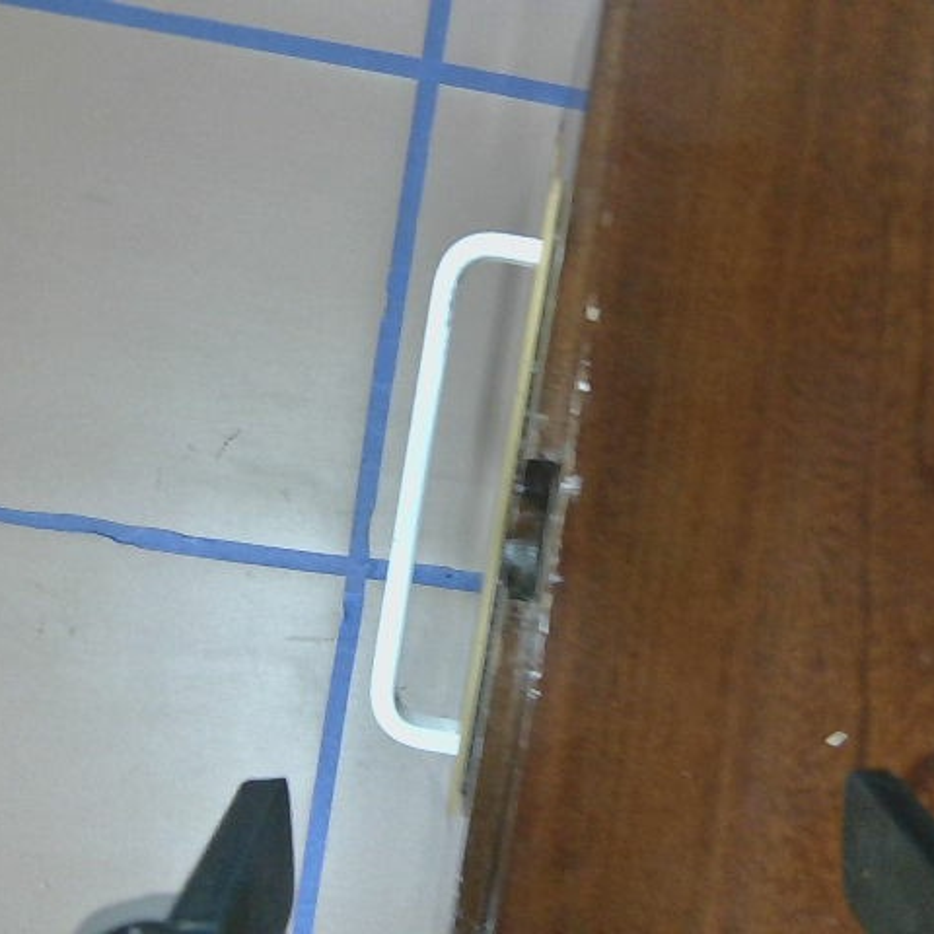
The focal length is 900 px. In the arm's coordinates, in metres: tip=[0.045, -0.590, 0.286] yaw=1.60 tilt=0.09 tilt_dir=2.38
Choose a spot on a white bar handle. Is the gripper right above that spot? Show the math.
White bar handle: pixel (436, 734)
Spot straight below the gripper: (521, 674)
Error right in the picture ≈ -0.023 m
Error up in the picture ≈ -0.033 m
Picture right, in the arm's axes = (cos(yaw), sin(yaw)) = (cos(1.60), sin(1.60)) = (-0.029, 1.000)
Picture up, in the arm's axes = (-sin(yaw), cos(yaw)) = (-1.000, -0.029)
Move = error right × picture right + error up × picture up = -0.023 × (-0.029, 1.000) + (-0.033) × (-1.000, -0.029) = (0.034, -0.022) m
Target = tip + move = (0.045, -0.590) + (0.034, -0.022) = (0.079, -0.612) m
Distance to move = √(0.034² + (-0.022)²) = 0.040 m
Lined up (within 0.02 m)? 0.040 ≥ 0.02, so no
